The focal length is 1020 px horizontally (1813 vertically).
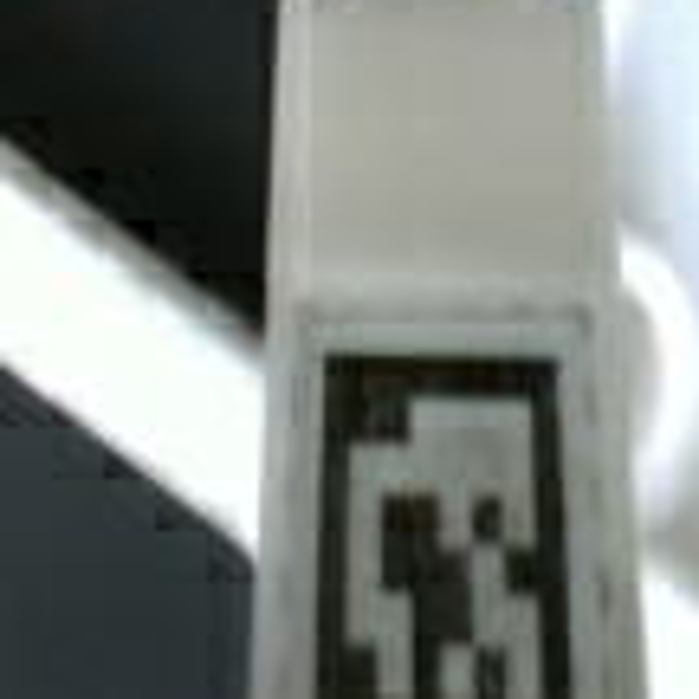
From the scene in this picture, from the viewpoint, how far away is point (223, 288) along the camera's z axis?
240 mm

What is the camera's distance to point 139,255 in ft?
0.74

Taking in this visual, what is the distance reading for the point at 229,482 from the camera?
0.693 ft

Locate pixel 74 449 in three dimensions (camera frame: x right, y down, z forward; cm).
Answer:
(-6.5, 1.3, 24.4)

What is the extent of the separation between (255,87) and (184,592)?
0.07m

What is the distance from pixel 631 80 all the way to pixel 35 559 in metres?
0.15

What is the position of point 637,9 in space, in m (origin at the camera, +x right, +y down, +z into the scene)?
(0.063, -0.042, 0.226)

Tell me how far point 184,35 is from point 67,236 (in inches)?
1.66

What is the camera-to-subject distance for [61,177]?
9.50 inches

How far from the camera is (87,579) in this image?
0.25 meters

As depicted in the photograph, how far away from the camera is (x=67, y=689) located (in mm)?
247

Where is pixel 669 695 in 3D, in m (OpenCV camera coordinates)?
(0.066, 0.040, 0.207)

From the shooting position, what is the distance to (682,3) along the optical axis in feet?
0.74

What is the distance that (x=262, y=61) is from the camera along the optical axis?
0.24 meters

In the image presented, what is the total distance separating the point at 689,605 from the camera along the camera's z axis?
20.7cm
